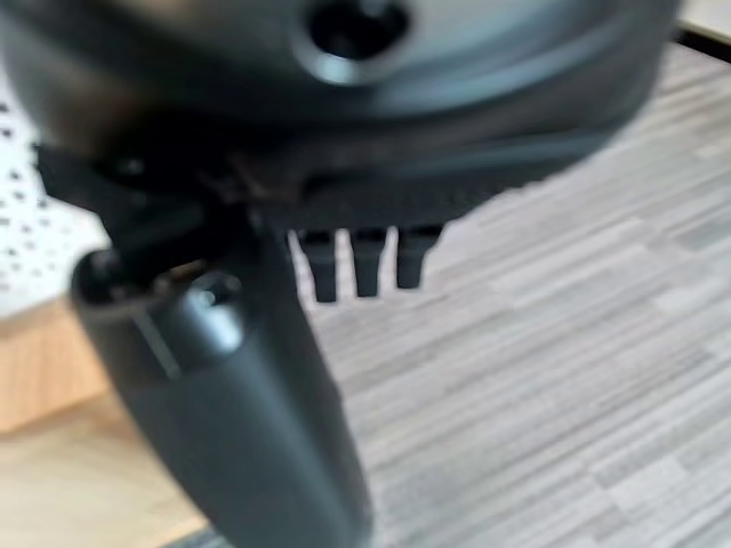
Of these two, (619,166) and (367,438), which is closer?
(367,438)

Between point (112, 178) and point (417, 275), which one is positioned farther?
point (417, 275)

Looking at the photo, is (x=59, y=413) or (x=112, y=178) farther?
(x=59, y=413)

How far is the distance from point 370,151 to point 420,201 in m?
0.015

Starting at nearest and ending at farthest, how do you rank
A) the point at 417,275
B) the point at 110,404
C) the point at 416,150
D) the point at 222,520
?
the point at 416,150, the point at 222,520, the point at 417,275, the point at 110,404

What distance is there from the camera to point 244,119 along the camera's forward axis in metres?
0.047

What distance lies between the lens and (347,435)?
86 mm

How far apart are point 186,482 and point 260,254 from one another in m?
0.048

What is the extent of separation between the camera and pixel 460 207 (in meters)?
0.064

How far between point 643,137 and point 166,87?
3.426 feet

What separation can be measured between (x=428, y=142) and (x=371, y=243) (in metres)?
0.070

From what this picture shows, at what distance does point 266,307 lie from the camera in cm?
6.1

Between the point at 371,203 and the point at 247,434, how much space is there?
0.048 metres

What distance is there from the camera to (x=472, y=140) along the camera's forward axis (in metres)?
0.050

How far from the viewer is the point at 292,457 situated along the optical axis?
70 mm

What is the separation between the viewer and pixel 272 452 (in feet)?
0.221

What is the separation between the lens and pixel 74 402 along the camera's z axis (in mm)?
166

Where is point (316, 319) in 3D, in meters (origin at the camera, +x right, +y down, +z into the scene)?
(-0.081, 0.057, 0.583)

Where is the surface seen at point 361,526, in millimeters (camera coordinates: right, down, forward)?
(-1, 65, 92)

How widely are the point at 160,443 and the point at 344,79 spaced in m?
0.067

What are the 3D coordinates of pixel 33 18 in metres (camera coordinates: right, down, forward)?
(-0.041, -0.033, 0.041)

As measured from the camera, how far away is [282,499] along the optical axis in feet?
0.242

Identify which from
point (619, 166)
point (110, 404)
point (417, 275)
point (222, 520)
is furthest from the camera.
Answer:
point (619, 166)
